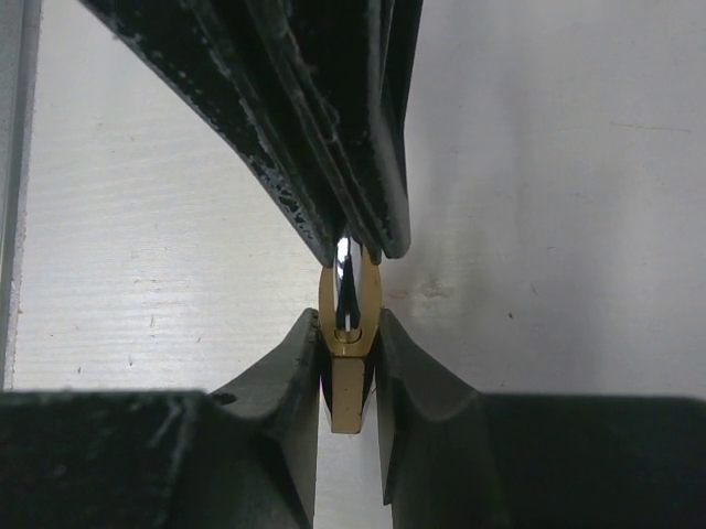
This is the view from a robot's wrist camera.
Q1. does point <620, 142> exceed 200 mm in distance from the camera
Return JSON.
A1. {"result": false}

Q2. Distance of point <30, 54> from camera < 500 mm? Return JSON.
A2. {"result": true}

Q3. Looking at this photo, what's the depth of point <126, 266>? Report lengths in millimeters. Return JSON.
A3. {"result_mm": 193}

